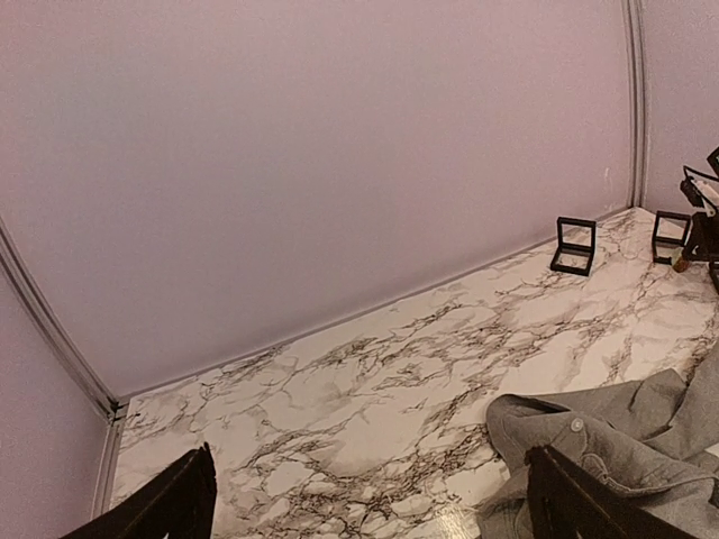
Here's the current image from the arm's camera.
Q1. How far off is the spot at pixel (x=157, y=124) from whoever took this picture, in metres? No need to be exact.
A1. ~0.42 metres

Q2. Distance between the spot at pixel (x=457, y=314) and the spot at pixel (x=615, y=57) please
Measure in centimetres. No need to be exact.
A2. ~62 centimetres

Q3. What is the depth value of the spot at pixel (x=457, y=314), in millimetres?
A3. ~560 millimetres

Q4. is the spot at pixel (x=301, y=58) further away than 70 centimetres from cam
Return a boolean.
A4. False

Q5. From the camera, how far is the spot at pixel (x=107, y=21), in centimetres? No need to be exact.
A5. ~34 centimetres

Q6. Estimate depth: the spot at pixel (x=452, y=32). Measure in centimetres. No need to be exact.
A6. ~48 centimetres

